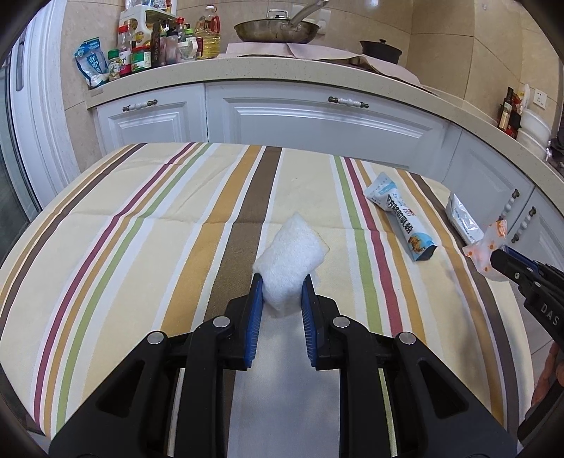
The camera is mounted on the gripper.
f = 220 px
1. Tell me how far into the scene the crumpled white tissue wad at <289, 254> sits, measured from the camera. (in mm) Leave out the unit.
116
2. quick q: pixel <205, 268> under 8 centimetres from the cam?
Nope
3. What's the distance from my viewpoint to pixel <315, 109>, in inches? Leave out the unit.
20.7
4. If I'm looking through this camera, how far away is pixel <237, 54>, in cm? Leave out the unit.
48.2
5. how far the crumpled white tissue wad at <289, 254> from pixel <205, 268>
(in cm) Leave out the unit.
9.6
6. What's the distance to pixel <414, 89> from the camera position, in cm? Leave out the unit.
45.0
